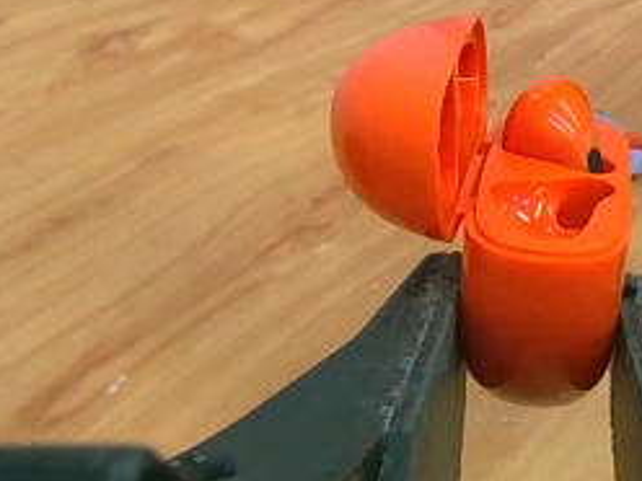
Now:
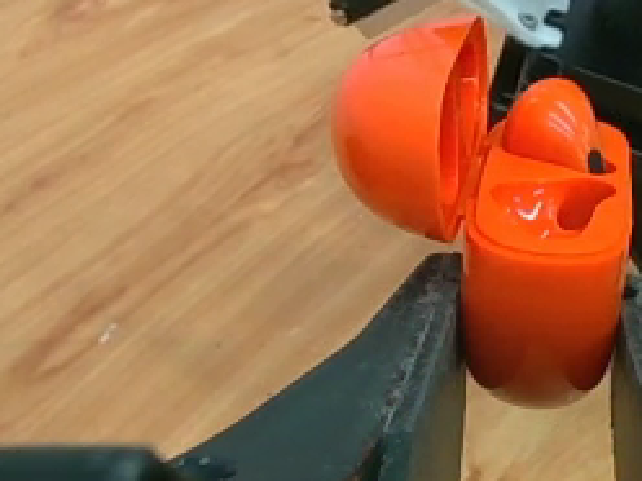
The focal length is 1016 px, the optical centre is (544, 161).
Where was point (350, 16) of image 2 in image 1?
hidden
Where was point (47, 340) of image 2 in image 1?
[56, 385]
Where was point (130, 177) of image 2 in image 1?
[149, 225]
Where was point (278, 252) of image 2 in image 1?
[289, 315]
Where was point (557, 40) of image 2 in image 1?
hidden
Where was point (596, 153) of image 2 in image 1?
moved
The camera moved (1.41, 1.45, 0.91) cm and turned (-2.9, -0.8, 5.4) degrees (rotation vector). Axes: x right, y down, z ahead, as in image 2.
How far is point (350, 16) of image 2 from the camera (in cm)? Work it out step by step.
In image 1: hidden, so can't triangulate
Estimated depth: about 29.9 cm
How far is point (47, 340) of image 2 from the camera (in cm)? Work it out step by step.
In image 1: (56, 385)
Lens distortion: small
Corrected for the turn = (56, 385) rotated by (2.9, 0.8, -5.4) degrees = (99, 374)
Parallax in x = 99 - 47 = 52 px
Pixels from centre = 99 - 544 = -445 px
Depth = (focal length * move right - pixels from centre * move ahead) / parallax = (1016 * 1.41 - (-445) * 0.91) / 52 = (1432.56 - (-404.95)) / 52 = 1837.51 / 52 = 35.3 cm
